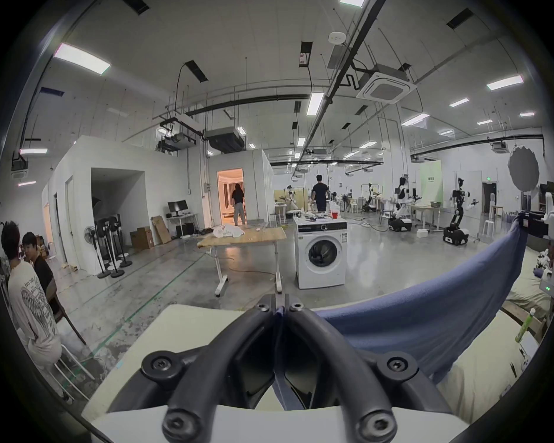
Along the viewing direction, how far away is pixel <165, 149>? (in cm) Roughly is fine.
495 centimetres.

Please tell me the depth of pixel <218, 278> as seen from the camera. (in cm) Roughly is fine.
231 centimetres.

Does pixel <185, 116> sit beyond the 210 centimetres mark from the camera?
Yep.

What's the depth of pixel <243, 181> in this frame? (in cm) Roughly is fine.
650 centimetres.

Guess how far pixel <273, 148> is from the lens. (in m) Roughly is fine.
8.13 metres.

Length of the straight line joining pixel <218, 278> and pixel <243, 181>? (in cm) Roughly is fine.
488 centimetres.

